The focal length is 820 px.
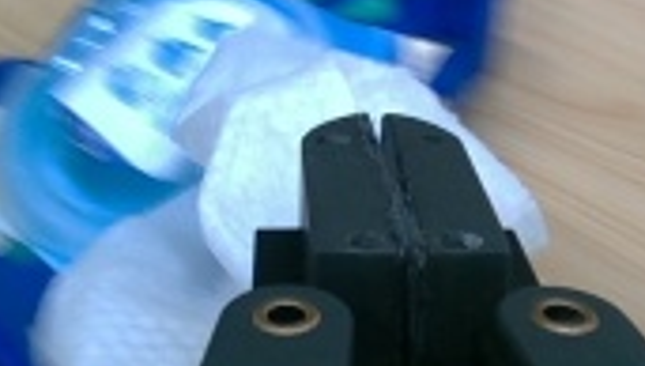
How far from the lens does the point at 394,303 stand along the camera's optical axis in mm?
78

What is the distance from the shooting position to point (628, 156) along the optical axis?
23.3cm

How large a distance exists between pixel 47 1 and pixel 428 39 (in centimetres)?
15.6

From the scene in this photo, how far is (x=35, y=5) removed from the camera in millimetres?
309

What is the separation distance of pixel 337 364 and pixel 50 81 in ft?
0.566

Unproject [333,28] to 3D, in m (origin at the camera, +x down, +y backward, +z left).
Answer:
(-0.045, -0.235, -0.003)

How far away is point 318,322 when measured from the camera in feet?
0.226

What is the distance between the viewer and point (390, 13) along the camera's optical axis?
25.8 centimetres

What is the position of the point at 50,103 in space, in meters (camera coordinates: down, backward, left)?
(-0.021, -0.212, 0.071)

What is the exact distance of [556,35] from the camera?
0.270 meters

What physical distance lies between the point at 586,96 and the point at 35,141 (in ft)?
0.526

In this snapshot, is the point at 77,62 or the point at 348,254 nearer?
the point at 348,254

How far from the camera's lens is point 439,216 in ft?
0.267

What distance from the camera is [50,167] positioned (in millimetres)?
205

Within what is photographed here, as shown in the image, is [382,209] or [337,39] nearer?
[382,209]

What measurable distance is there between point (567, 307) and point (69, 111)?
0.158 m

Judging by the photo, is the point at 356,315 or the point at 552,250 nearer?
the point at 356,315

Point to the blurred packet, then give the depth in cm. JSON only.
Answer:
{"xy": [77, 137], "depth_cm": 20.6}

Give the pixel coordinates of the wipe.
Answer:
(265, 152)
